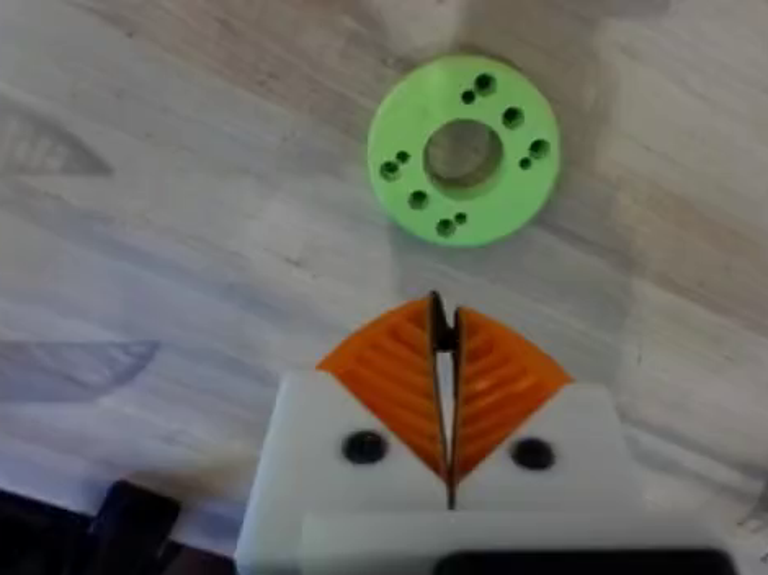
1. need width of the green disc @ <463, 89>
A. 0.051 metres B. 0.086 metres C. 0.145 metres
B.
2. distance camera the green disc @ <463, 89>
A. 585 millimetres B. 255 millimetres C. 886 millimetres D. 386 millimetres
B.
